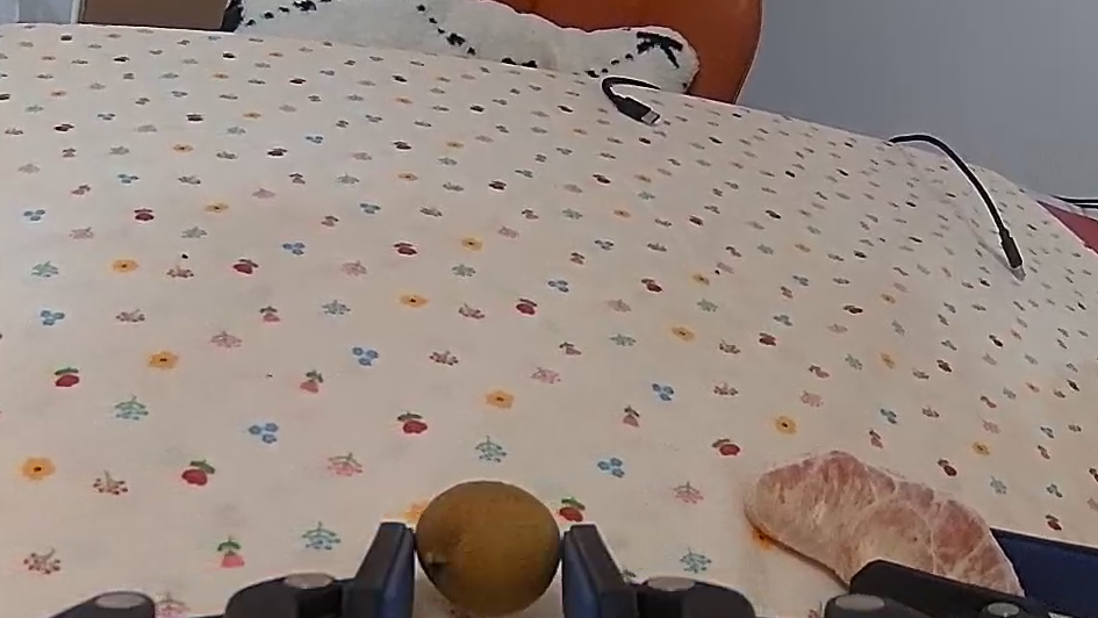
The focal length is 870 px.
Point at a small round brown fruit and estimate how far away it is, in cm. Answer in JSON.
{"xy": [489, 550], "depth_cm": 15.1}
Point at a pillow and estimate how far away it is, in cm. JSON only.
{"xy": [453, 22], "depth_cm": 82.1}
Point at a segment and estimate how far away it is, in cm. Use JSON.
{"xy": [861, 510], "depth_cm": 20.8}
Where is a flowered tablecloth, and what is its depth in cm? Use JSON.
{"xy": [267, 264], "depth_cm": 26.5}
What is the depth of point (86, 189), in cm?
27.6
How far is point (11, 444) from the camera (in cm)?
17.9
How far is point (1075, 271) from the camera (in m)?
0.482
